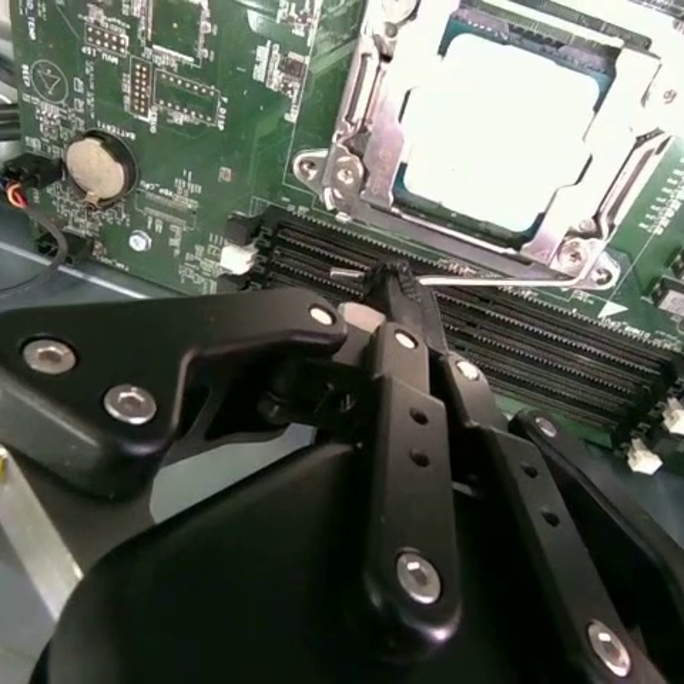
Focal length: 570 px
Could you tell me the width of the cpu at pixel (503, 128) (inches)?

1.9 inches

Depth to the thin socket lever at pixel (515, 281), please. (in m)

0.177 meters

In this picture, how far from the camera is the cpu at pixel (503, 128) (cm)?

14.6 centimeters

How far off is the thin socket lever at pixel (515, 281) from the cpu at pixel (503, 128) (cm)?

4.9 centimeters

